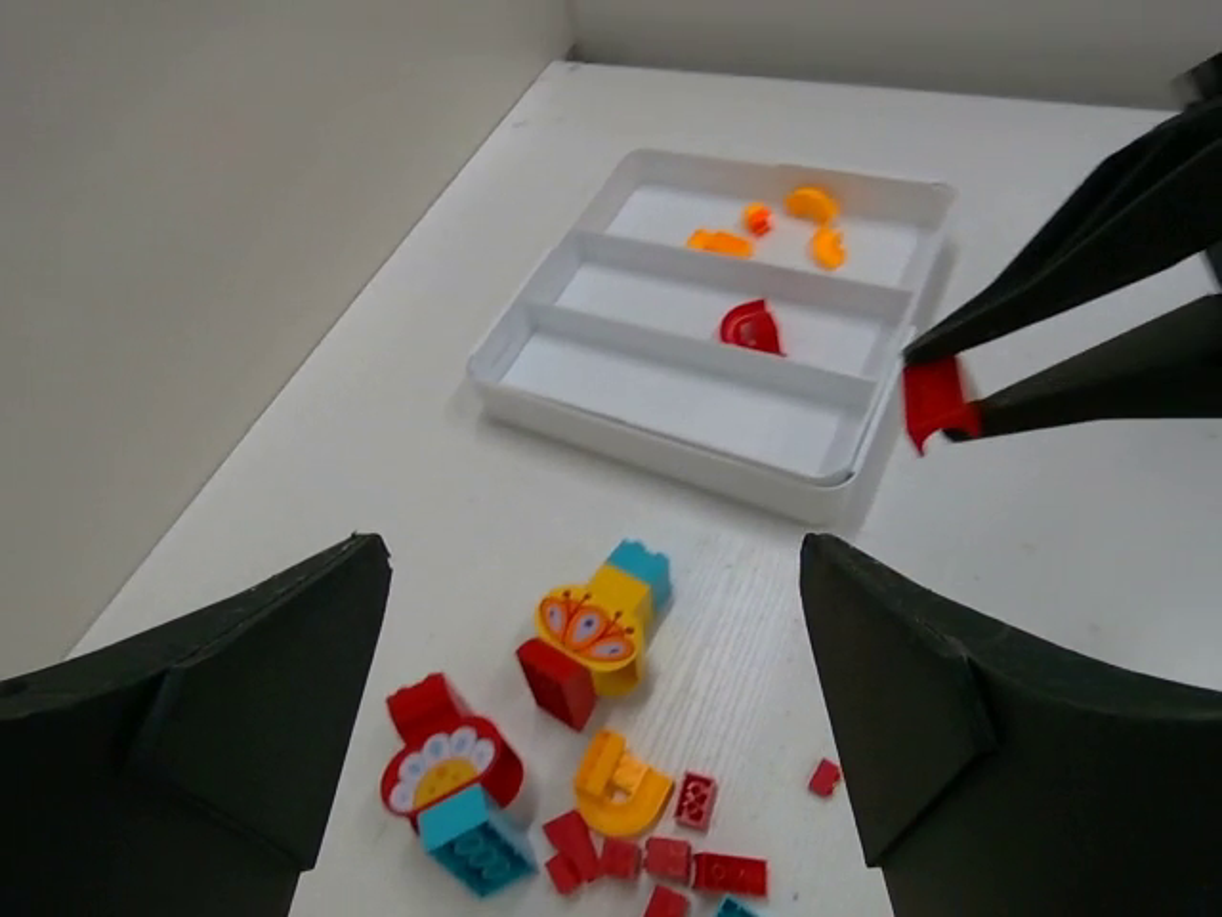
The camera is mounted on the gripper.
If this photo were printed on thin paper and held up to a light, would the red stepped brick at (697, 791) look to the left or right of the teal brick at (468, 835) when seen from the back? Left
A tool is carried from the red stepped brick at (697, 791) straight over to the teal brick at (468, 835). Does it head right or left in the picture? Left
